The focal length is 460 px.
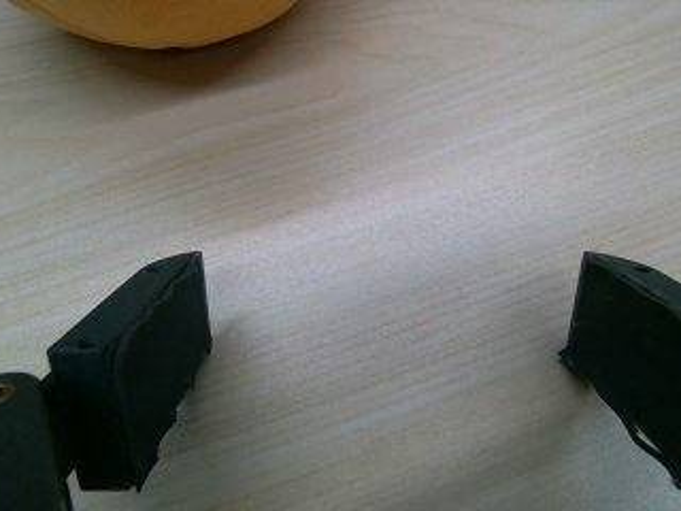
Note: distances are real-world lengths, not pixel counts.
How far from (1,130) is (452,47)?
5.57 inches

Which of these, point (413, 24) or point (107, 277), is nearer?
point (107, 277)

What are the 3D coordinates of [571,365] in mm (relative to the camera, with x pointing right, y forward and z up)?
(52, 102, -25)

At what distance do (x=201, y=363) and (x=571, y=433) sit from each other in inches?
3.13

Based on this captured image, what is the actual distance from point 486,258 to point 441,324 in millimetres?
21

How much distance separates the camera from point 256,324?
10.9 centimetres

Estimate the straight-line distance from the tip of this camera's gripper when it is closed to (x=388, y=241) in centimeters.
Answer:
1.2

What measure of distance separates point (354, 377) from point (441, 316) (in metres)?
0.025

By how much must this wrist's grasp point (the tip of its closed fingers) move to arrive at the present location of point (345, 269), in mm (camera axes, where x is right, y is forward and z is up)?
(-10, 1, 4)

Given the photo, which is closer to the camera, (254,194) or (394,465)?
(394,465)

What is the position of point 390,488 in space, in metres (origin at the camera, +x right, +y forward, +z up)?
(0.010, 0.092, -0.047)

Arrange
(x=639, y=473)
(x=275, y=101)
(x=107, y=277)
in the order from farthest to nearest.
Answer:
(x=275, y=101), (x=107, y=277), (x=639, y=473)

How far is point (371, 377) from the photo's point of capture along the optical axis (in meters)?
0.102

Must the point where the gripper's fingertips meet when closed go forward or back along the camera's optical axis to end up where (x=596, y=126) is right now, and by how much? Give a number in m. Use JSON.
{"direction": "forward", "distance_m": 0.020}

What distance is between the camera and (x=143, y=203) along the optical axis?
0.125 meters

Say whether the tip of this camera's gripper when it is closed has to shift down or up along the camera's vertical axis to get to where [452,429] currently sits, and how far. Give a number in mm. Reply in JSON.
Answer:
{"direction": "down", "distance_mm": 29}

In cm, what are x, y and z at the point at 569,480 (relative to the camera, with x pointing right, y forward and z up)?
(4.6, 9.2, -4.5)

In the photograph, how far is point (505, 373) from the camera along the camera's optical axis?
0.102 metres

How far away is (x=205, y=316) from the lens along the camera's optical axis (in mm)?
92

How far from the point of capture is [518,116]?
136mm

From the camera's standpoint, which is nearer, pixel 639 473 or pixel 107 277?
pixel 639 473

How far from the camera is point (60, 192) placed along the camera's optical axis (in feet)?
0.419

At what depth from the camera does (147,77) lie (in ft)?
0.483

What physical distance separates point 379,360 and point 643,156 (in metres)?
0.095

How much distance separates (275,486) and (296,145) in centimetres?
8.7

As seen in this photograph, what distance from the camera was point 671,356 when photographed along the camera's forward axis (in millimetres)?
64

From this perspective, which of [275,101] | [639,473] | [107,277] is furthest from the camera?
[275,101]
